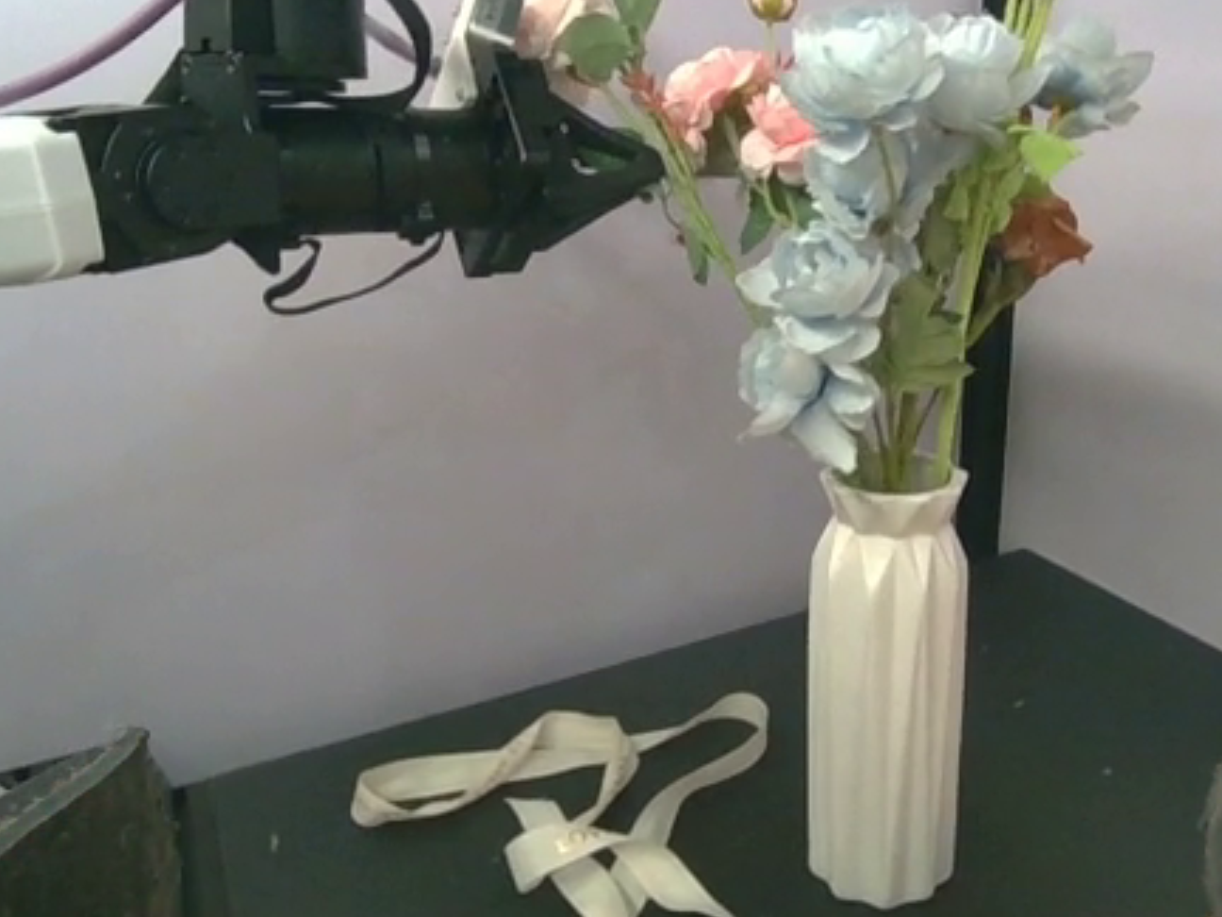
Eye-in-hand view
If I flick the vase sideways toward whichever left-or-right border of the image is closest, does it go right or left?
right

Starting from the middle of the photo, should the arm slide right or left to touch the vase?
right

